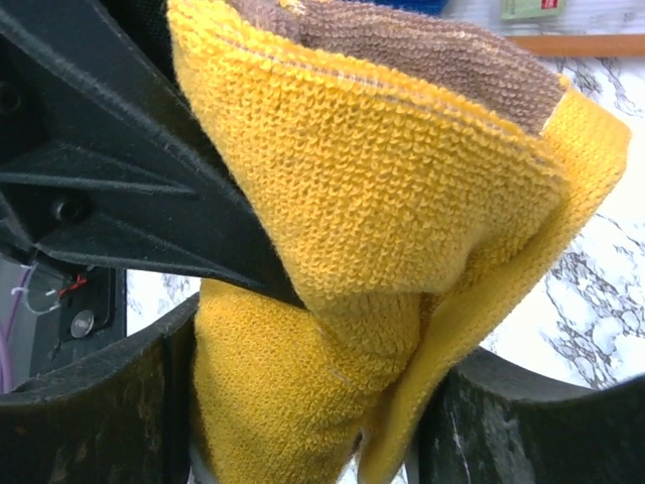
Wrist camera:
camera to pixel (149, 200) distance pls
1) 99 mm
2) 53 mm
=> 1
which of pixel (215, 346) and pixel (142, 427) does the camera see from farther away
1) pixel (142, 427)
2) pixel (215, 346)
=> 2
Depth of pixel (450, 401) from the viewer?
1) 75 mm
2) 111 mm
3) 165 mm
=> 1
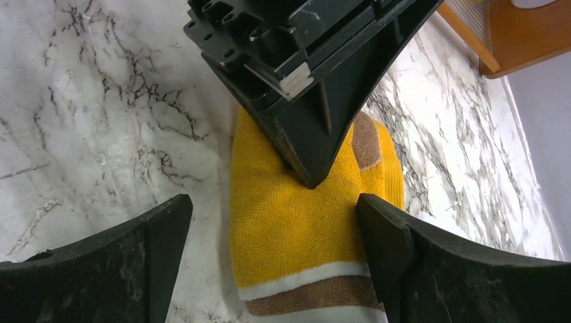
camera to pixel (9, 174) distance pls
1) 118 mm
2) 79 mm
3) 266 mm
4) 177 mm
=> 1
which of pixel (375, 58) and pixel (176, 179) does the camera see from farther away
1) pixel (375, 58)
2) pixel (176, 179)
=> 2
Depth of pixel (520, 290) from the viewer?
1) 50 mm
2) 23 mm
3) 108 mm
=> 1
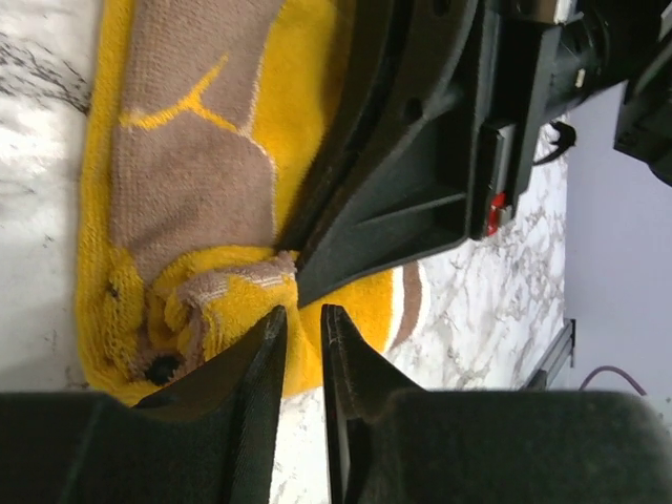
camera to pixel (294, 163) distance pls
1) 170 mm
2) 100 mm
3) 290 mm
=> 1
which of pixel (244, 93) and pixel (525, 266) does the camera see from farther away
1) pixel (525, 266)
2) pixel (244, 93)
=> 1
Depth of pixel (351, 89) from the viewer?
1) 348 mm
2) 174 mm
3) 87 mm
=> 2
